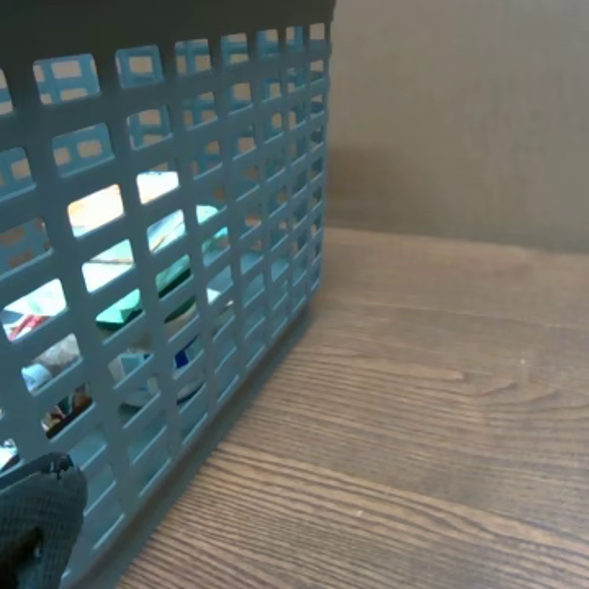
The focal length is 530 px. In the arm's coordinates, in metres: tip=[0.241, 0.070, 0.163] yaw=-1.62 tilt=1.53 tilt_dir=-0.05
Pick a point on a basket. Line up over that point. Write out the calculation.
Basket: pixel (76, 278)
Spot straight below the gripper: below the picture
Gap right in the picture ≈ -0.103 m
Gap up in the picture ≈ 0.107 m
Picture right, in the arm's axes = (cos(yaw), sin(yaw)) = (cos(-1.62), sin(-1.62)) = (-0.049, -0.999)
Picture up, in the arm's axes = (-sin(yaw), cos(yaw)) = (0.999, -0.049)
Move = gap right * picture right + gap up * picture up = -0.103 * (-0.049, -0.999) + 0.107 * (0.999, -0.049) = (0.112, 0.098) m
Goal = tip + move = (0.241, 0.070) + (0.112, 0.098) = (0.353, 0.168) m
Length of the move = sqrt(0.112^2 + 0.098^2) = 0.149 m
Lined up before the move (within 0.02 m)? 0.149 >= 0.02, so no
